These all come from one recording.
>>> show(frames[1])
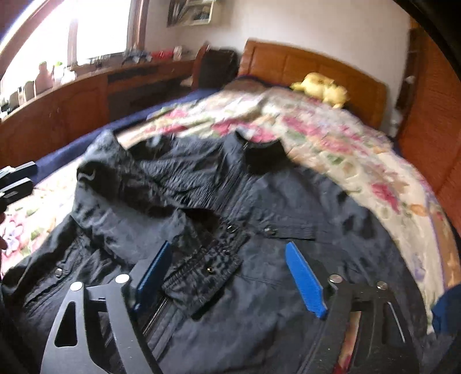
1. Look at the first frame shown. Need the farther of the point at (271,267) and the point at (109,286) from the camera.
the point at (271,267)
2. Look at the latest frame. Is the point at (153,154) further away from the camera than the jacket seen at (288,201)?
yep
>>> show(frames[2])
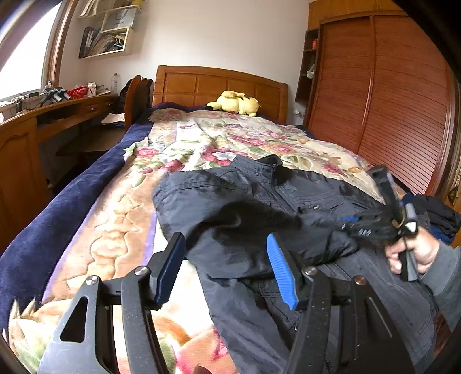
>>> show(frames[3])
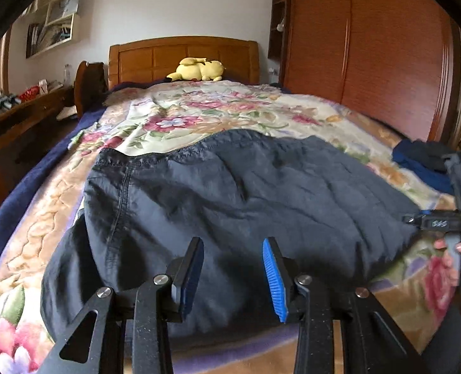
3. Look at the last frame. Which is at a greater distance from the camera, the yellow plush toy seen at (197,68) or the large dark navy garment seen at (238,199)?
the yellow plush toy
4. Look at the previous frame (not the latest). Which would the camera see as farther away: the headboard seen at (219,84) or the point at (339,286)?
the headboard seen at (219,84)
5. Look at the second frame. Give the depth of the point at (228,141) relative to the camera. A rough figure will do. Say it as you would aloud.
eight hundred thirty-eight millimetres
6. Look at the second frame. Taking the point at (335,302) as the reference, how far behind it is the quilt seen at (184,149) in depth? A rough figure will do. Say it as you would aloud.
six hundred seven millimetres
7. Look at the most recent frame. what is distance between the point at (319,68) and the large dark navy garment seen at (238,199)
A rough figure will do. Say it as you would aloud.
one thousand four hundred seventy-five millimetres
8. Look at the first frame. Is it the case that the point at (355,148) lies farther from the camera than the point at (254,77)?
nope
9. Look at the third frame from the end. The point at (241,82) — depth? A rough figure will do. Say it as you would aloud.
one thousand two hundred eighty-one millimetres
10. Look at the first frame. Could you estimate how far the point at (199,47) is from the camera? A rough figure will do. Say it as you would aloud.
one thousand four hundred ninety-seven millimetres
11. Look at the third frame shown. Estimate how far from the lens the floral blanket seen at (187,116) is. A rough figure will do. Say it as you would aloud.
six hundred ninety-six millimetres
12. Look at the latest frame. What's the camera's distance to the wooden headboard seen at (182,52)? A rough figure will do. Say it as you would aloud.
one thousand four hundred forty-two millimetres
